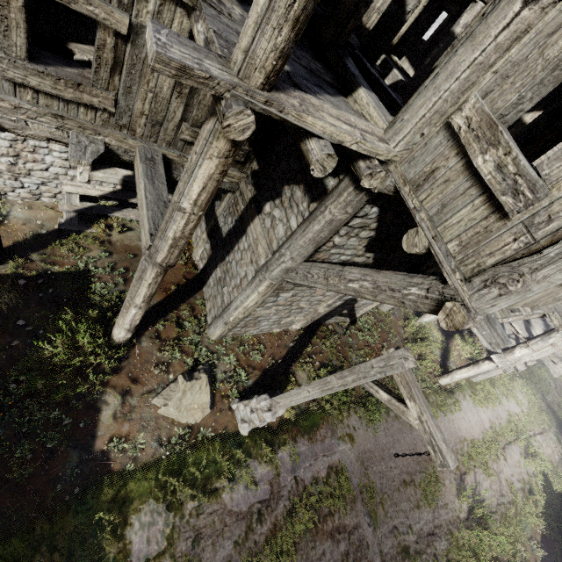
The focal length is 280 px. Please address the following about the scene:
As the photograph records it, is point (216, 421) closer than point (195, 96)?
No

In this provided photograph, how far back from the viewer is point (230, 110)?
2334 millimetres

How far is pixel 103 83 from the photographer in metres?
4.27

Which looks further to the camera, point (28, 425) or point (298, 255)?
point (28, 425)

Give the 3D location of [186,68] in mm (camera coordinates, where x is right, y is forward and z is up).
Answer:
(-709, 2111, 1593)

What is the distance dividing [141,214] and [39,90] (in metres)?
2.18

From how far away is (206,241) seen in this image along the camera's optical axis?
8.20 meters

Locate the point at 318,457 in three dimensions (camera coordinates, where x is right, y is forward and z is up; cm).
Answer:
(96, 727, -455)

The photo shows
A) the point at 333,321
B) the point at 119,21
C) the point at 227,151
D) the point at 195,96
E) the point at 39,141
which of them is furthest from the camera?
the point at 333,321

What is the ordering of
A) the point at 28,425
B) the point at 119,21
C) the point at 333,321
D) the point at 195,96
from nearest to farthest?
the point at 119,21
the point at 195,96
the point at 28,425
the point at 333,321

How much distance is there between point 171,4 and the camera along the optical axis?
371 cm

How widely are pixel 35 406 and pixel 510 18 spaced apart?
29.3 ft

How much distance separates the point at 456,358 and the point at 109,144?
1501 cm

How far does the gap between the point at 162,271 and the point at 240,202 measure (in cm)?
281

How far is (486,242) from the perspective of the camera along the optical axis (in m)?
2.91

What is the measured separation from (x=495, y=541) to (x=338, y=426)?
19.2 feet

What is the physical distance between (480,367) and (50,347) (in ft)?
42.9

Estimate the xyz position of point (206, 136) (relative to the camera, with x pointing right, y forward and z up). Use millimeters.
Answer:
(-754, 2855, 1468)

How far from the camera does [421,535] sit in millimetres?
7543

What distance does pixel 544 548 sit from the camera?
9.86 meters

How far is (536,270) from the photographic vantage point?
8.27 ft

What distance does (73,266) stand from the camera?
288 inches

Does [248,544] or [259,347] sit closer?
[248,544]
